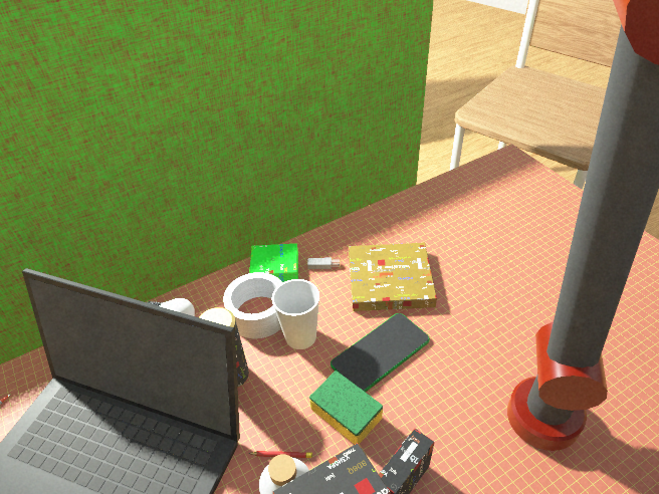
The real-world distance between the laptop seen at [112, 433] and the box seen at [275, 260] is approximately thirty-eight centimetres.
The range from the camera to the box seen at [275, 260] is ninety-six centimetres.
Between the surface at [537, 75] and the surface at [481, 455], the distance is one hundred forty-six centimetres.
